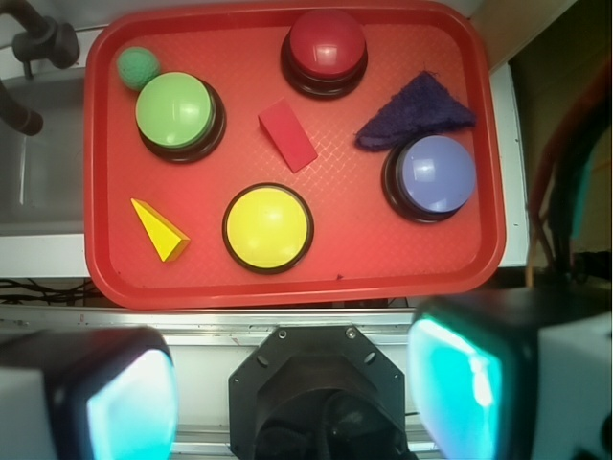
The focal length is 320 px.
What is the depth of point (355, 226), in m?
0.306
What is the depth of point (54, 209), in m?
0.306
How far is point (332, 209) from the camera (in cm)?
30.6
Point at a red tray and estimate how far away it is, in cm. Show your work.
Position in the image: (367, 254)
Endpoints: (86, 164), (495, 140)
Size in the image = sqrt((495 - 86)^2 + (164 - 140)^2) = 410 px
Actual size: about 39.7 cm
Depth = focal length * actual size / size in the image = 320 * 39.7 / 410 = 31.0 cm
